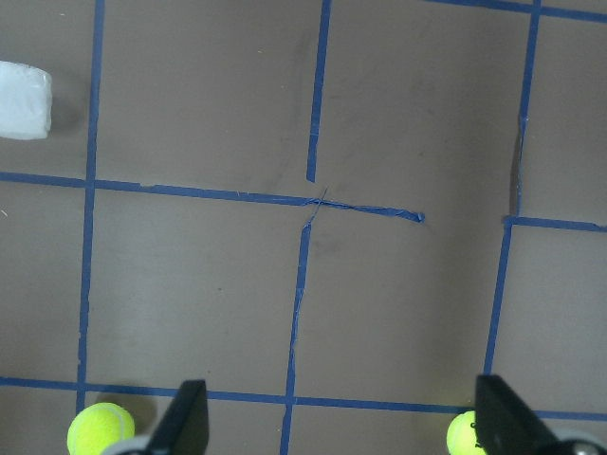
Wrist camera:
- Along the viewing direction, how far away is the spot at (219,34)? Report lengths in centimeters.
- 48.3cm
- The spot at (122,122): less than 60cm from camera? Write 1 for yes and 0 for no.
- 1
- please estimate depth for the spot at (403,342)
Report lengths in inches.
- 20.9in
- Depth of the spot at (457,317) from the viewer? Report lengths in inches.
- 20.9in
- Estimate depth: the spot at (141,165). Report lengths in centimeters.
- 49.5cm
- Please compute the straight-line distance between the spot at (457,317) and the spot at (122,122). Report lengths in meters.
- 0.448m
